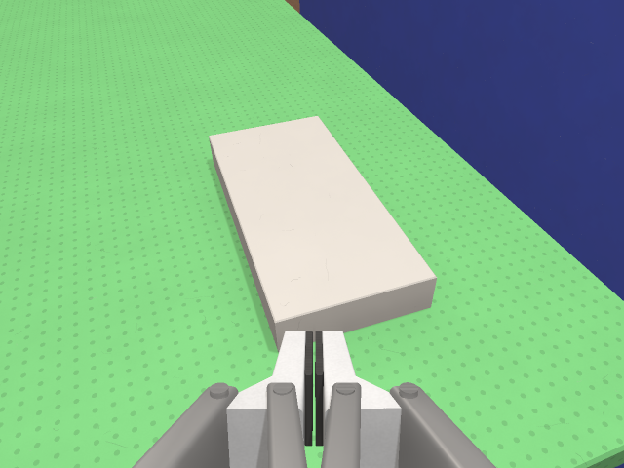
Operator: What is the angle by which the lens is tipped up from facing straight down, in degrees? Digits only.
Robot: 49
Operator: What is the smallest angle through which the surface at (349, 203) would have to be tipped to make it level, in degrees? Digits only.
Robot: 0
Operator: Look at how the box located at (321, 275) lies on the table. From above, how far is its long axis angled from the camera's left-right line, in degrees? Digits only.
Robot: 71
